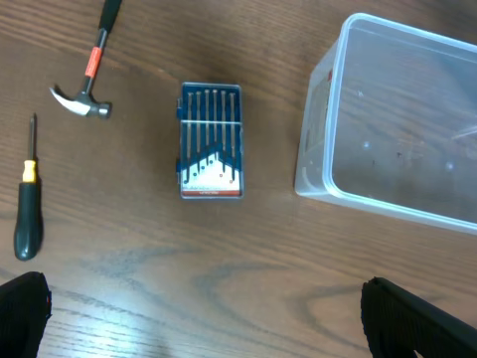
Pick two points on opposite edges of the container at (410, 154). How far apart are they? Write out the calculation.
Actual size ≈ 18.6 cm
Edge pixels: (403, 217), (443, 36)
Apparent size = sqrt((443 - 403)^2 + (217 - 36)^2) = 185 px
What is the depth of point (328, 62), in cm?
33.1
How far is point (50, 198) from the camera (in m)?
0.34
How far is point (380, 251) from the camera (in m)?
0.38
